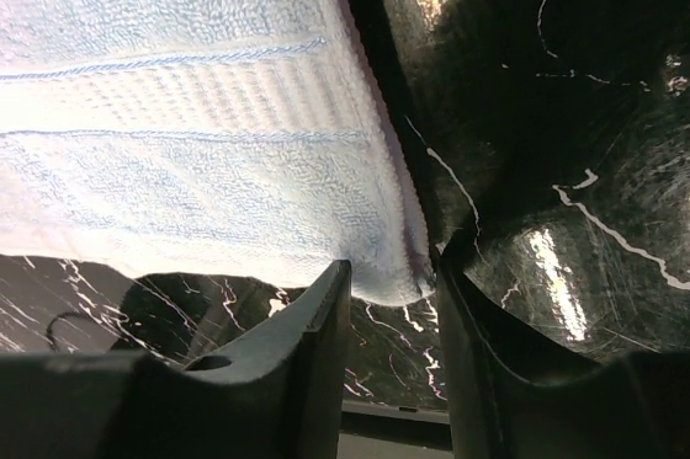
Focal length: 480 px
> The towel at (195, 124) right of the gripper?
No.
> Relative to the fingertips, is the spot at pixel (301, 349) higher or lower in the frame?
Lower.
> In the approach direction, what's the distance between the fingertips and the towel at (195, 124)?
Roughly 26 millimetres.
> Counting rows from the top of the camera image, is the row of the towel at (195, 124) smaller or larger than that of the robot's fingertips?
Smaller.
